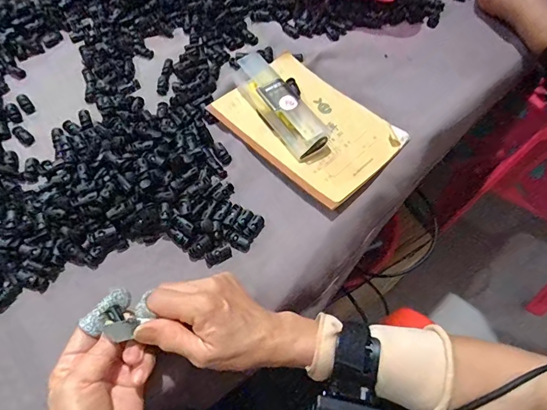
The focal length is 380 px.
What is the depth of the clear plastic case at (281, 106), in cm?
46.2
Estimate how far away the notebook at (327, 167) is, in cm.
46.8
